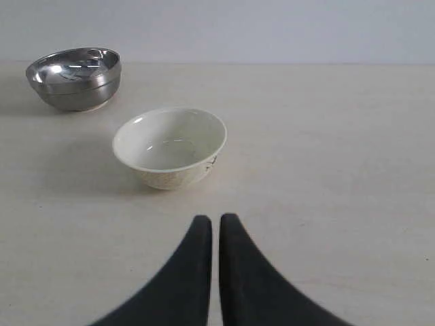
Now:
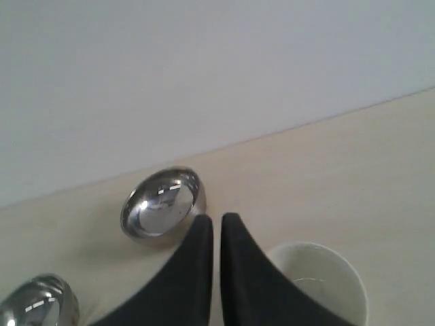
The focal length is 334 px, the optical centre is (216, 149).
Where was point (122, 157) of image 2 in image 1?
[48, 32]
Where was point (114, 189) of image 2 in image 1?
[28, 61]
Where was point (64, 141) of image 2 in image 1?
out of view
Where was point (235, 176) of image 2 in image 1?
[155, 76]
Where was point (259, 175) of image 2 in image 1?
[177, 80]
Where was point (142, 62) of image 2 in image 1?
out of view
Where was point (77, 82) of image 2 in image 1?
out of view
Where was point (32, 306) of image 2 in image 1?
out of view
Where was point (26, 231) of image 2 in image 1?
out of view
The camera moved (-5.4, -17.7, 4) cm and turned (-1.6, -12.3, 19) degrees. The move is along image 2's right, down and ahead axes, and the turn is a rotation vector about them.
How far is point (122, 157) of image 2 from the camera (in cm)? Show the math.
Same point in image 1: (48, 32)
Lens distortion: small
Corrected for the turn = (48, 32) rotated by (1.6, 12.3, -19) degrees = (101, 78)
Shift in y = 78 - 157 = -79 px
Pixels from centre = 78 - 149 = -71 px
Depth = (focal length * move down - pixels from centre * move ahead) / shift = (334 * (-17.7) - (-71) * 4) / (-79) = (-5911.8 - (-284)) / (-79) = -5627.8 / (-79) = 71.2 cm
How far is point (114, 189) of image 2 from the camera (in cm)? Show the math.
Same point in image 1: (28, 61)
Lens distortion: small
Corrected for the turn = (28, 61) rotated by (1.6, 12.3, -19) degrees = (94, 109)
Shift in y = 109 - 189 = -80 px
Pixels from centre = 109 - 149 = -40 px
Depth = (focal length * move down - pixels from centre * move ahead) / shift = (334 * (-17.7) - (-40) * 4) / (-80) = (-5911.8 - (-160)) / (-80) = -5751.8 / (-80) = 71.9 cm
